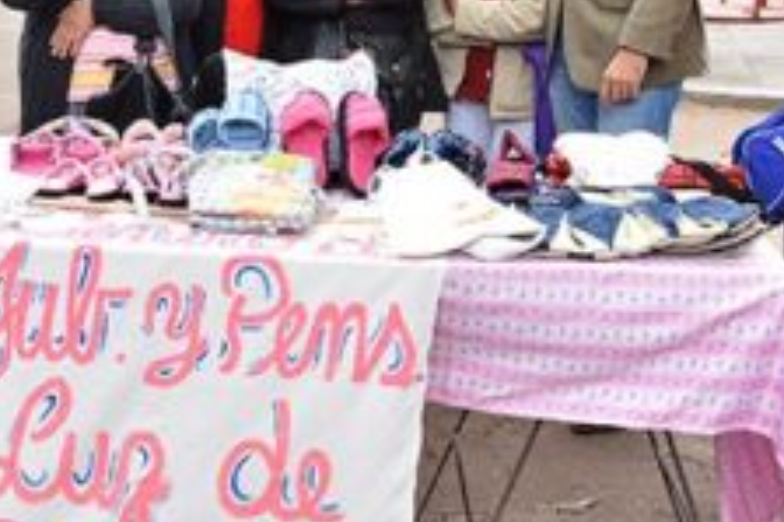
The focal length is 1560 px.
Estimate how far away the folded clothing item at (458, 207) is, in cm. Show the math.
Endpoints: (377, 221), (540, 226)
Real size ~ 29.4 cm
Size in the image = sqrt((540 - 377)**2 + (226 - 221)**2) = 163 px
Distance from the camera = focal length * real size / size in the image = 1560 * 29.4 / 163 = 281.4 cm
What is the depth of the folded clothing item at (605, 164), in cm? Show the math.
Endpoints: (555, 152), (670, 150)
Real size ~ 23.5 cm
Size in the image = sqrt((670 - 555)**2 + (152 - 150)**2) = 115 px
Distance from the camera = focal length * real size / size in the image = 1560 * 23.5 / 115 = 318.8 cm
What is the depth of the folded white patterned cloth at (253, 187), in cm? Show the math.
Endpoints: (186, 192), (320, 192)
Real size ~ 24.6 cm
Size in the image = 320 - 186 = 134 px
Distance from the camera = focal length * real size / size in the image = 1560 * 24.6 / 134 = 286.4 cm
